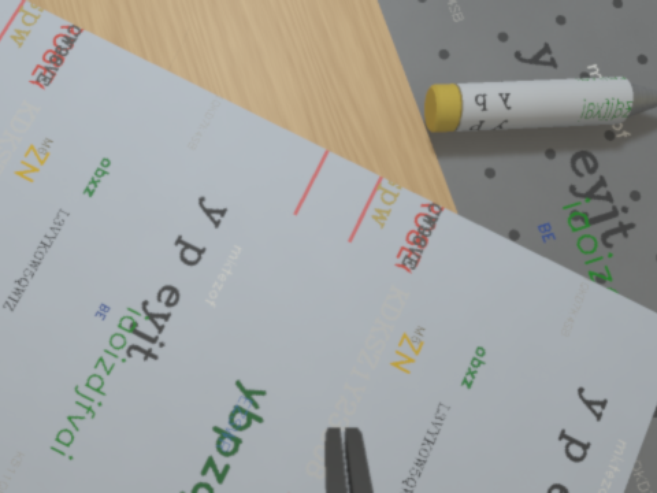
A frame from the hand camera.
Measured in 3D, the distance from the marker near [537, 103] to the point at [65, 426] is 196 millimeters.
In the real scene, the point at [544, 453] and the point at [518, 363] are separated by 31 millimeters, point to point.
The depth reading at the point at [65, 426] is 191 millimeters.
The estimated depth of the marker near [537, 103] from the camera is 210 millimeters.
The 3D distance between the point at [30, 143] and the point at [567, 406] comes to 212 millimeters.
